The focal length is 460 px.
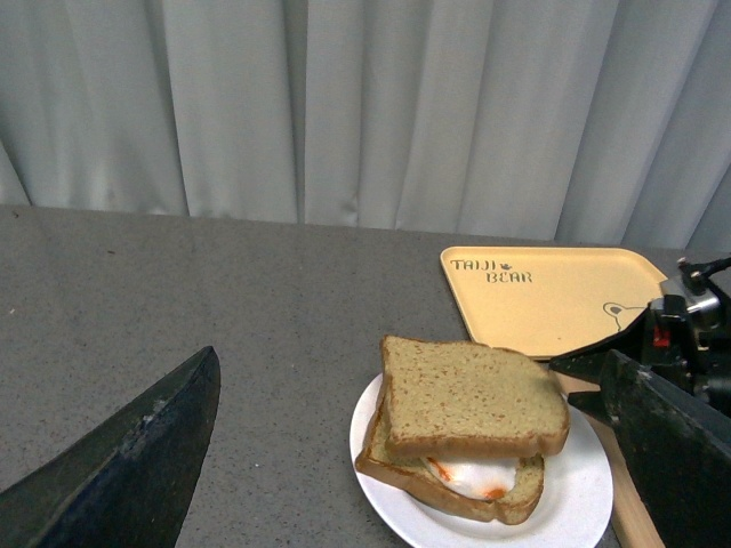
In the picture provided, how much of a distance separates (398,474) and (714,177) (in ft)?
2.192

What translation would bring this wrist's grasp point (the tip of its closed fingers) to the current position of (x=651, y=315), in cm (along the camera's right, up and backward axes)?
(17.5, -0.4, -19.0)

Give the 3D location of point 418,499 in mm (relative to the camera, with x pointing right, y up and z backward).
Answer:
(40, -164, -340)

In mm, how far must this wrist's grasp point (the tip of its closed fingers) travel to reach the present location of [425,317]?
448

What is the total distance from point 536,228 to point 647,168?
0.567ft

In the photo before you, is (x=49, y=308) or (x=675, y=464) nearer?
(x=675, y=464)

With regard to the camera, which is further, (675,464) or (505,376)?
(505,376)

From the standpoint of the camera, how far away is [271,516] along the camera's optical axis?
330mm

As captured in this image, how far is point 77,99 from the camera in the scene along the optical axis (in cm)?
63.2

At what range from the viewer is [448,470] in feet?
1.070

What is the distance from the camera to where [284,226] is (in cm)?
72.8

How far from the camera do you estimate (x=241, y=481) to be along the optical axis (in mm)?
352

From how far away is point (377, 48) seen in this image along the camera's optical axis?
1.914ft

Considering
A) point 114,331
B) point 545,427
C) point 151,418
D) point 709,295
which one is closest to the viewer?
point 151,418

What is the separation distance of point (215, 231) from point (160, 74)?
0.227m

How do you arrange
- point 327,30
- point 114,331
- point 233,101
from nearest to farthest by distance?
point 114,331 < point 327,30 < point 233,101

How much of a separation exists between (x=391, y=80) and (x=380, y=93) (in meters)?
0.021

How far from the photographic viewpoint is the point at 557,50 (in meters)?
0.574

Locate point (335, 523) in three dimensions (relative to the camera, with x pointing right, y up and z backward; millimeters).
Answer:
(-22, -176, -329)

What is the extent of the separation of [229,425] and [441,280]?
0.341m

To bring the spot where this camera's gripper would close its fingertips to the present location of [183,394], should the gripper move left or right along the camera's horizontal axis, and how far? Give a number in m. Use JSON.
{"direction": "left", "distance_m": 0.043}

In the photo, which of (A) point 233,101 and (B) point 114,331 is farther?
(A) point 233,101

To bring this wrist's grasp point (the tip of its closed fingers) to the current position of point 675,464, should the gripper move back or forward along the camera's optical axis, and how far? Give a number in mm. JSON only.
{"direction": "back", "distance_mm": 24}

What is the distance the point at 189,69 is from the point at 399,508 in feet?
1.913

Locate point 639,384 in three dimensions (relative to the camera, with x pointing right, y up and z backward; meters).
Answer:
(0.053, -0.020, -0.087)

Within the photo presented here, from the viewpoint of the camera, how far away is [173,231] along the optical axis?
697mm

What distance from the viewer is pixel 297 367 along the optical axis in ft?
1.514
